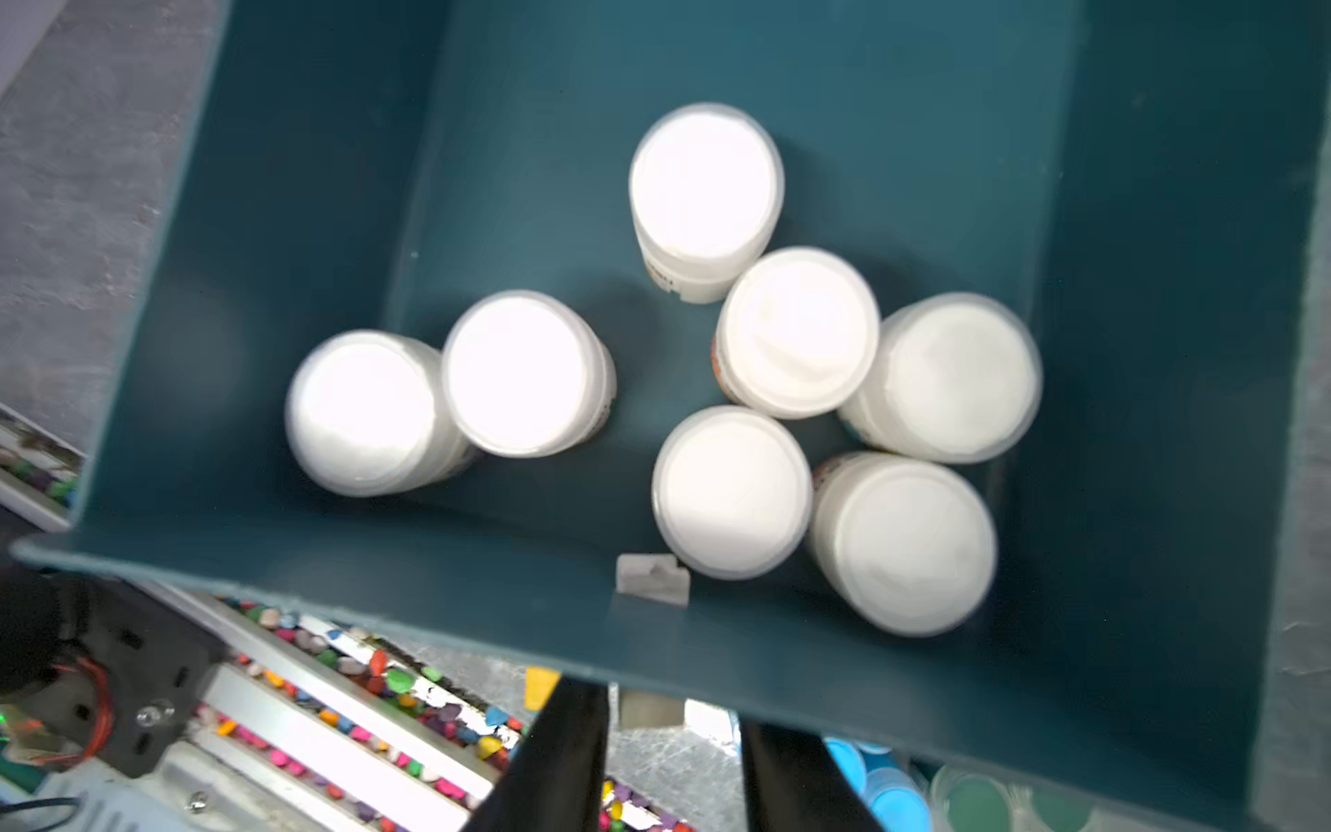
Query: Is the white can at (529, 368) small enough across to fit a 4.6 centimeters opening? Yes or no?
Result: Yes.
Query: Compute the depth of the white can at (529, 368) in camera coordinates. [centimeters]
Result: 9.9 centimeters.
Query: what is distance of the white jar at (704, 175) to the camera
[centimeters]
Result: 10.0 centimeters.
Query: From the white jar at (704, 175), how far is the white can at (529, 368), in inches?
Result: 2.1 inches.
